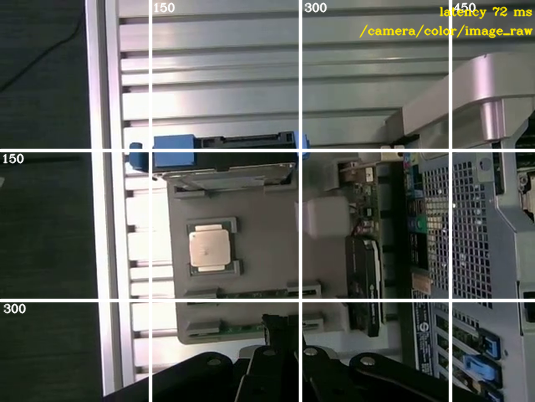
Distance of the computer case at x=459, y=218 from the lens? I'd say 10.7 inches.
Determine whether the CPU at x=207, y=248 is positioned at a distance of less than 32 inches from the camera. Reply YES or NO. YES.
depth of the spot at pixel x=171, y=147 The depth is 8.5 inches.
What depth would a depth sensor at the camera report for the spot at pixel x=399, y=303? Somewhere near 14.6 inches.
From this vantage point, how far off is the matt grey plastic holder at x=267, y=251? The depth is 14.5 inches.
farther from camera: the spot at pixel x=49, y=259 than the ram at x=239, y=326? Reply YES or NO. YES.
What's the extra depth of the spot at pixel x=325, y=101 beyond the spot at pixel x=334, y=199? Roughly 5.9 inches.
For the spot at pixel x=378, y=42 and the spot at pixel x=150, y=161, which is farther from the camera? The spot at pixel x=378, y=42, by depth.
